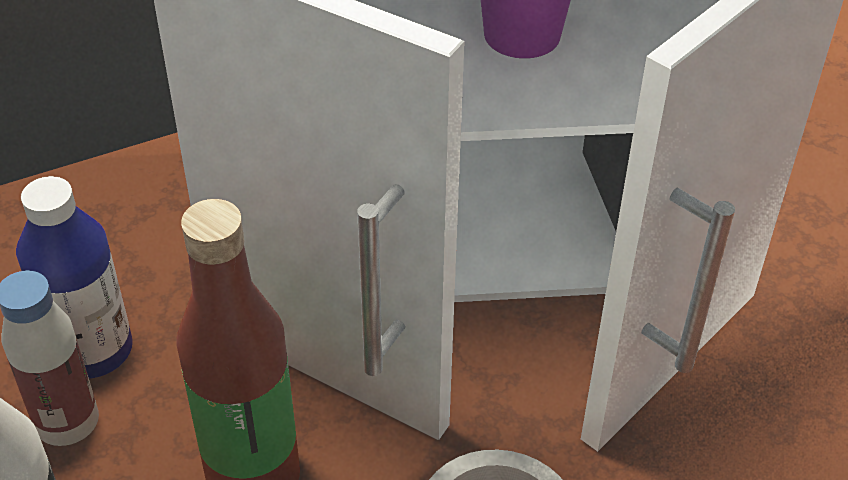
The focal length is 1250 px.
How far do you reckon pixel 474,84 is from the bottle near 76,272?
(1) 544 mm
(2) 279 mm
(3) 143 mm
2

At what distance from the camera does pixel 293,276 appear?
(1) 782 mm
(2) 1299 mm
1

Which is farther away in this picture, pixel 655,323 or pixel 625,138?
(1) pixel 655,323
(2) pixel 625,138
2

Give the 3D distance separating pixel 403,383 and pixel 293,276.
(1) 97 mm
(2) 260 mm
(3) 159 mm
1

How far from the camera would you say the bottle near 76,272 is?
(1) 1535 mm
(2) 779 mm
(3) 396 mm
2

From the camera, how far is pixel 403,383?
(1) 1237 mm
(2) 794 mm
2

What depth does the camera see pixel 607,344 at?
(1) 454 mm
(2) 739 mm
(3) 280 mm
2

